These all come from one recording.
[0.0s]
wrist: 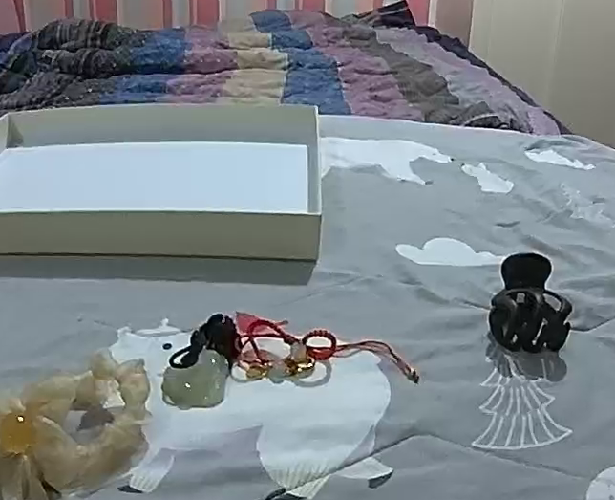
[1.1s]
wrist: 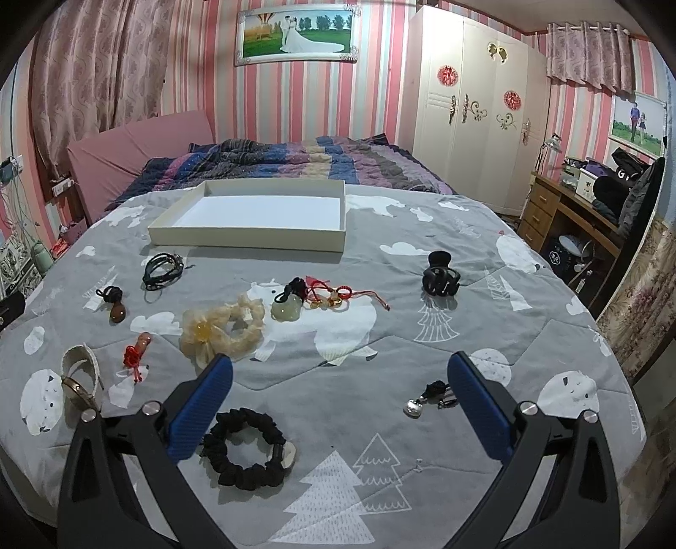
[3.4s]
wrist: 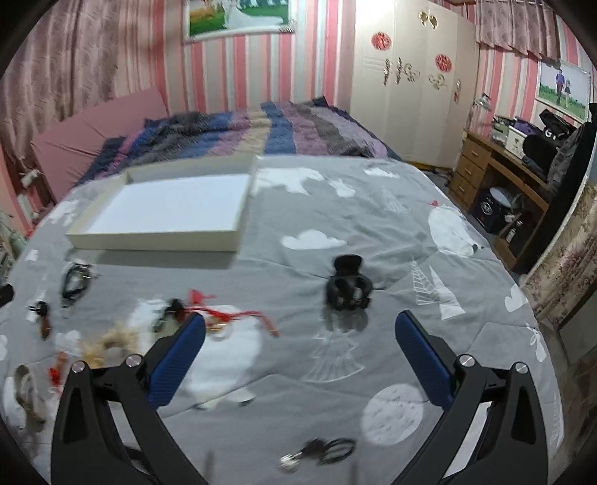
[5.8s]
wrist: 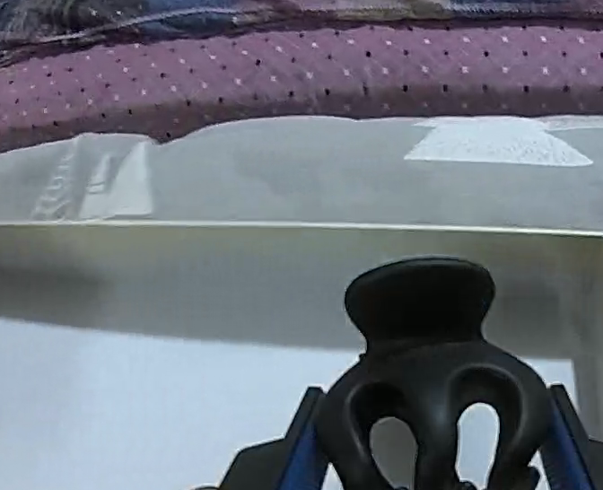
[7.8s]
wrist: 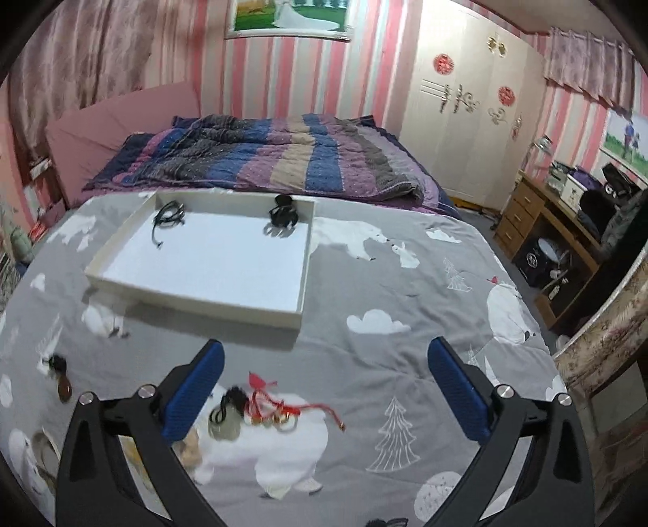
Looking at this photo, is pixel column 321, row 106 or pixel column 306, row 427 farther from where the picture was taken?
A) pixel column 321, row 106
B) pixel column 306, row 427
A) pixel column 321, row 106
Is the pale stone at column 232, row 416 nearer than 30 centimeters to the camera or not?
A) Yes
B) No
A) Yes
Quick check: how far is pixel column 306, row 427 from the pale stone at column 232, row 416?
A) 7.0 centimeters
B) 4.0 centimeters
A) 7.0 centimeters
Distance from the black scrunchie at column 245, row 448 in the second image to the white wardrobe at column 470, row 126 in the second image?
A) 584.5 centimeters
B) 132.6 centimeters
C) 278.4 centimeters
C) 278.4 centimeters
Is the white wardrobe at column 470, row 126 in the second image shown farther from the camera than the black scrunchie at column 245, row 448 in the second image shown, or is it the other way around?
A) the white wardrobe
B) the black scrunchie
A) the white wardrobe
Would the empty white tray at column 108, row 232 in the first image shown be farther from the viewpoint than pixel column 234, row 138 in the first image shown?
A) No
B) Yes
A) No
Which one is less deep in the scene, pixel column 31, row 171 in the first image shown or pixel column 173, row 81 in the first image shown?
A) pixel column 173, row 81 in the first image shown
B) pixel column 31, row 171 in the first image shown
B) pixel column 31, row 171 in the first image shown
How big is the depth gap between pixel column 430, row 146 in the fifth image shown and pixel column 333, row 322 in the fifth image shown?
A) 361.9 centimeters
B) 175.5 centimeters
B) 175.5 centimeters
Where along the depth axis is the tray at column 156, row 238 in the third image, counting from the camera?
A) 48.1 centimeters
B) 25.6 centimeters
B) 25.6 centimeters
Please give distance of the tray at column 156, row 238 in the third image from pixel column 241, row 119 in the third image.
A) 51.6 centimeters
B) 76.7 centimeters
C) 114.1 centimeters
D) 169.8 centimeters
D) 169.8 centimeters
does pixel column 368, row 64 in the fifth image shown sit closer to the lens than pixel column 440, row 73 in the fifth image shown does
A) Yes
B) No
B) No
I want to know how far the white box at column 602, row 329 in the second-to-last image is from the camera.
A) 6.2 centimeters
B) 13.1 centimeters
B) 13.1 centimeters
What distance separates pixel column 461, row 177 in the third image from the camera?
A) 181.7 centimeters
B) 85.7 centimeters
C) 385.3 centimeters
A) 181.7 centimeters
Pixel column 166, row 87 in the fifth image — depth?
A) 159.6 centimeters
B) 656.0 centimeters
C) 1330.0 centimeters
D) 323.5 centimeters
A) 159.6 centimeters
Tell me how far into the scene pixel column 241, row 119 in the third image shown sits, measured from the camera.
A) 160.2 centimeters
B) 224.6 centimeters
A) 160.2 centimeters
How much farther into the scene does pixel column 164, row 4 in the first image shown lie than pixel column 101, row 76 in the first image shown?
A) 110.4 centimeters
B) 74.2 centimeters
A) 110.4 centimeters
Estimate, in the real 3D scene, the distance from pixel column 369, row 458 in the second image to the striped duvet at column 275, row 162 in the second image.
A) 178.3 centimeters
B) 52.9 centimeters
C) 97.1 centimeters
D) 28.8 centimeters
A) 178.3 centimeters
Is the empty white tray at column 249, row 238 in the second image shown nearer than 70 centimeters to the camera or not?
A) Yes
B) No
A) Yes
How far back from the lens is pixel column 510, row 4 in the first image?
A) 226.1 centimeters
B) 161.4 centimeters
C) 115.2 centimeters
A) 226.1 centimeters
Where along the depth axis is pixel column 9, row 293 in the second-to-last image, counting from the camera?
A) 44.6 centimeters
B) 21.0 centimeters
B) 21.0 centimeters
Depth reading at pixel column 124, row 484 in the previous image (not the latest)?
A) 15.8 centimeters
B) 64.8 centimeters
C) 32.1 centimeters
A) 15.8 centimeters
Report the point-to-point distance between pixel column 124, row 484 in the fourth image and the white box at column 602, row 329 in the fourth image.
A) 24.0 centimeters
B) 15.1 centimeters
B) 15.1 centimeters
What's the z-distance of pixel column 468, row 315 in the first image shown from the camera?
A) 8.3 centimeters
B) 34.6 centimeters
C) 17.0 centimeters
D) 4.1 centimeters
B) 34.6 centimeters
